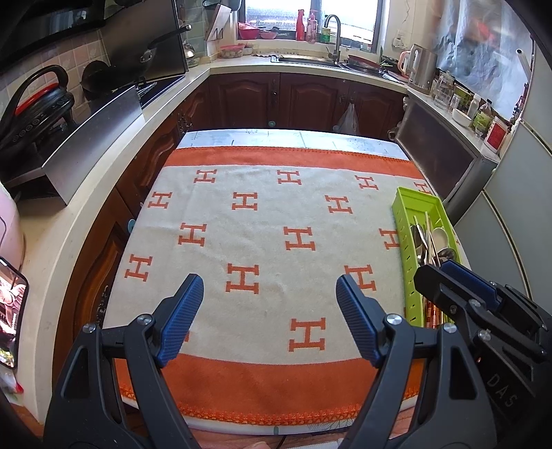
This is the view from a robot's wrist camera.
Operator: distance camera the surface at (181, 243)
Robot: about 13.6 inches
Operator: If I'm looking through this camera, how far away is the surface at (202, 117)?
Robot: about 34.3 inches
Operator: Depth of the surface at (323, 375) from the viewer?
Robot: about 8.7 inches
